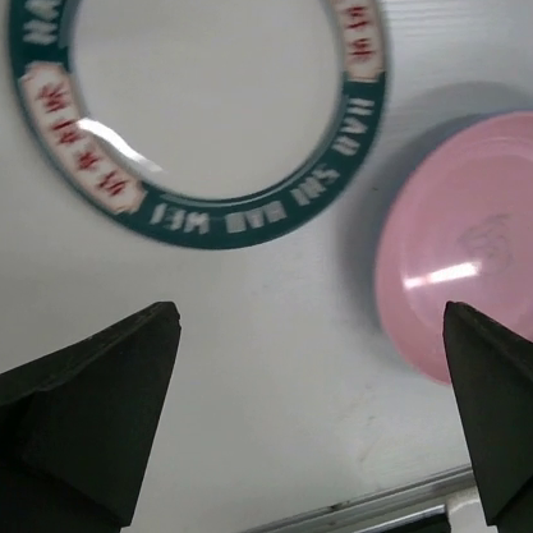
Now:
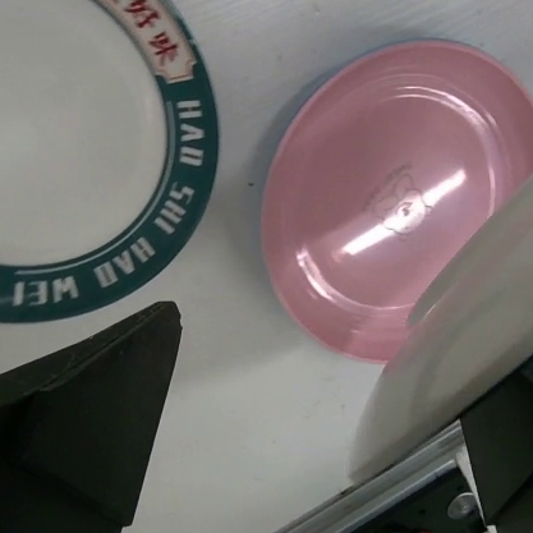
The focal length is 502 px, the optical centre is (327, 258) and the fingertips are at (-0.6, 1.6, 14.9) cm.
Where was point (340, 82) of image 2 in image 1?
[486, 127]
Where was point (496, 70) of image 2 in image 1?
out of view
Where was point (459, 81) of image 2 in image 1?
out of view
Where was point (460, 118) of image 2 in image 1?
out of view
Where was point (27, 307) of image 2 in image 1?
[161, 228]
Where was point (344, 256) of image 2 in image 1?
[432, 278]
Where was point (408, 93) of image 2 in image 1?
[526, 155]
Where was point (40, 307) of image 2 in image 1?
[172, 231]
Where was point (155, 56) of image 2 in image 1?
[349, 55]
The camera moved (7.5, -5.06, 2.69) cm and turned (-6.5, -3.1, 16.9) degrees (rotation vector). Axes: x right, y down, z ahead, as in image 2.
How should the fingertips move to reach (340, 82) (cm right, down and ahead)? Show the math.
Match in image 1: (486, 127)
Lens distortion: small
Without the rotation = (486, 127) rotated by (6.5, 3.1, -16.9) degrees = (467, 14)
Parallax in x = 467 − 340 = 127 px
Pixels from centre = 467 − 327 = 140 px
Depth = (focal length × move right − pixels from centre × move ahead) ÷ parallax = (502 × 7.5 − 140 × 2.69) ÷ 127 = (3765 − 376.6) ÷ 127 = 3388.4 ÷ 127 = 26.7 cm
Right of the camera = (x − centre x) × depth ÷ focal length = (340 − 327) × 26.7 ÷ 502 = 0.7 cm
Down from the camera = (y − centre y) × depth ÷ focal length = (82 − 258) × 26.7 ÷ 502 = -9.4 cm
Offset = (right, down, depth) − fingertips = (0.7, -9.4, 26.7) − (-0.6, 1.6, 14.9) = (1.3, -11.0, 11.8) cm
Between the fingers? no
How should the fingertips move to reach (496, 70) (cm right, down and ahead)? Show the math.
Match in image 1: out of view, so can't triangulate
Depth by eye ≈ 29.1 cm
Right of the camera = (x − centre x) × depth ÷ focal length = (496 − 327) × 29.1 ÷ 502 = 9.8 cm
Down from the camera = (y − centre y) × depth ÷ focal length = (70 − 258) × 29.1 ÷ 502 = -10.9 cm
Offset = (right, down, depth) − fingertips = (9.8, -10.9, 29.1) − (-0.6, 1.6, 14.9) = (10.4, -12.5, 14.2) cm
Between the fingers? no
